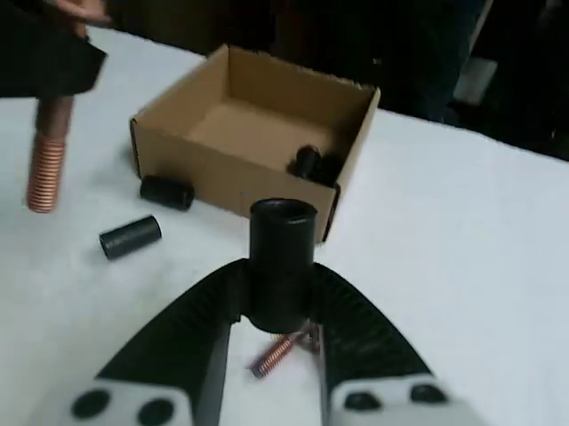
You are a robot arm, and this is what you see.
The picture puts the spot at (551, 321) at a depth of 26.8 cm.
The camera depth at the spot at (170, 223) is 28.0 cm.
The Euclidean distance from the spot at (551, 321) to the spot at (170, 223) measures 26.7 cm.
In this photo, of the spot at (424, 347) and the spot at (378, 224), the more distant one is the spot at (378, 224).
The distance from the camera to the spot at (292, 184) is 26.1 cm.
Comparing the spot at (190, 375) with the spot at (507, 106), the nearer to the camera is the spot at (190, 375).
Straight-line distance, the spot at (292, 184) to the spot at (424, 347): 12.8 cm.
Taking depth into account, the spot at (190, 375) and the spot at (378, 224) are 24.7 cm apart.
